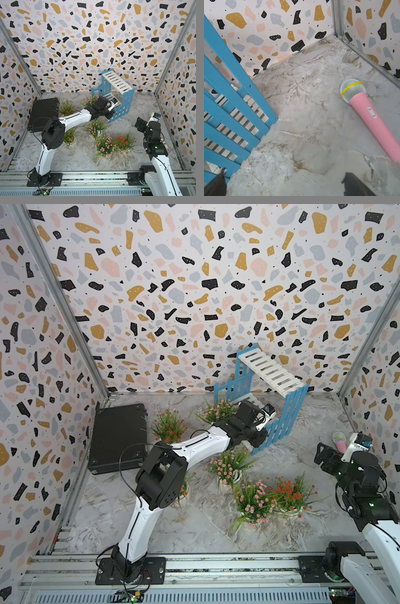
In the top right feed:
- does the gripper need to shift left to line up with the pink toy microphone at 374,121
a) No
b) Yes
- a
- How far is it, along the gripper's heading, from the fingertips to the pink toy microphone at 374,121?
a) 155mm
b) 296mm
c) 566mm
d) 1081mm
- a
